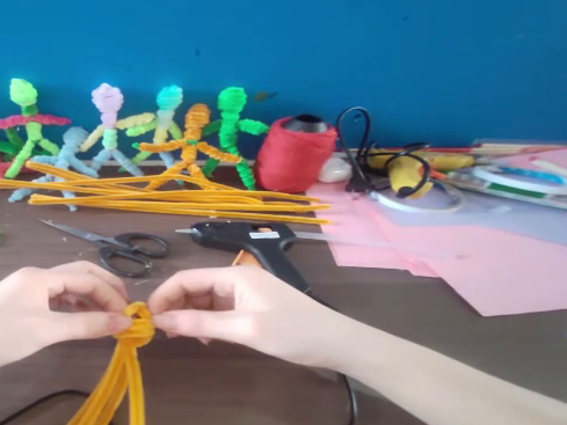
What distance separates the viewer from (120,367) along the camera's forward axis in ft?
0.605

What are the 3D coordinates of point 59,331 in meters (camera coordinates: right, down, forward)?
(-0.105, 0.080, 0.156)

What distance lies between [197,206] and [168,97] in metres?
0.151

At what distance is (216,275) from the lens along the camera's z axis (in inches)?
8.51

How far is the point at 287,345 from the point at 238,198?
23.3 centimetres

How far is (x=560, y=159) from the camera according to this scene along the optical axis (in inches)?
22.91

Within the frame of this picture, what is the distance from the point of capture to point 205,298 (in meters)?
0.238

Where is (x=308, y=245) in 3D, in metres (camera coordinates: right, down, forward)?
(0.021, 0.042, 0.380)

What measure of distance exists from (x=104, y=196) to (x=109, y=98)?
0.129 metres

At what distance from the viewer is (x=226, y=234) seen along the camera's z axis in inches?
13.13

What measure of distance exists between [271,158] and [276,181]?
3.3 cm

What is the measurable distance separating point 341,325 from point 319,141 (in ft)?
0.824

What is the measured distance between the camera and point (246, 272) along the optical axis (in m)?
0.219

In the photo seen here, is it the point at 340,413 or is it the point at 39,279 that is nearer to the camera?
the point at 39,279

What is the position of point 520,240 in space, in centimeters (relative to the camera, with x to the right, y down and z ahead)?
(19.6, 3.8, 44.4)

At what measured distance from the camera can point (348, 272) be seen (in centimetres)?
36.0

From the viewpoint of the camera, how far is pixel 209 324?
0.648 ft

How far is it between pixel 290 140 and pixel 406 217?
0.513ft

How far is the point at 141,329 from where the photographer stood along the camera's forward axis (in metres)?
0.194
